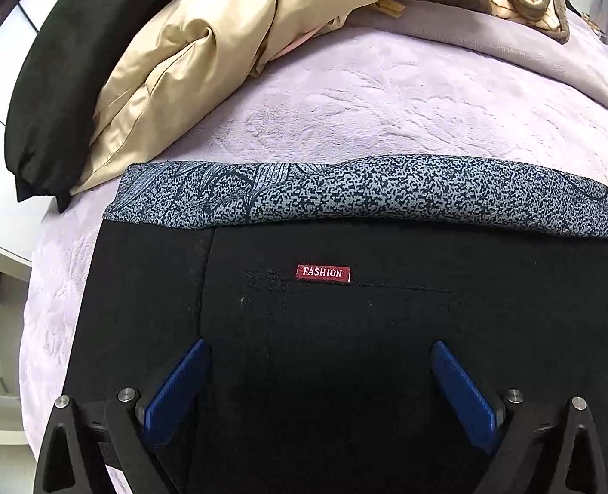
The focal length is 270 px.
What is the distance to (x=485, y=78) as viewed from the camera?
12.3cm

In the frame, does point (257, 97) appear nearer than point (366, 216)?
No

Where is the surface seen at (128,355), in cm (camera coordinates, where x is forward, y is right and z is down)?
(11.8, -10.2, 6.0)

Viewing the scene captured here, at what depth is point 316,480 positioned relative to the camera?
8.5 cm

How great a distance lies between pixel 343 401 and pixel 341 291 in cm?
4.8

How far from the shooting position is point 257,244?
12.2 centimetres

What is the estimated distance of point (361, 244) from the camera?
11.4 centimetres

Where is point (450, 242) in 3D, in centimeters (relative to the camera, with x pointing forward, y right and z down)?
(10.7, 6.6, -0.3)

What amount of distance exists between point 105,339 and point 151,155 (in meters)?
0.118

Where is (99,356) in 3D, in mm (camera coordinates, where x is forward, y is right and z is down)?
(119, -130, 66)

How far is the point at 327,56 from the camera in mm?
144

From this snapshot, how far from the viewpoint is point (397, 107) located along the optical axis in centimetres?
12.1

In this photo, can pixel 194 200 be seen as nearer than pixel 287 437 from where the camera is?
No

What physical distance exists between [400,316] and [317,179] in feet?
0.227

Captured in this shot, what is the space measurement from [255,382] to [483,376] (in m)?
0.093

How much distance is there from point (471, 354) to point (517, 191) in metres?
0.074

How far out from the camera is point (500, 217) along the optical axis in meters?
0.093

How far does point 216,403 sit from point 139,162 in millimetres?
147

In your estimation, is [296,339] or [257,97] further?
[257,97]

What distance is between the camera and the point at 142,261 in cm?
13.1

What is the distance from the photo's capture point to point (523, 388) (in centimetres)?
7.6
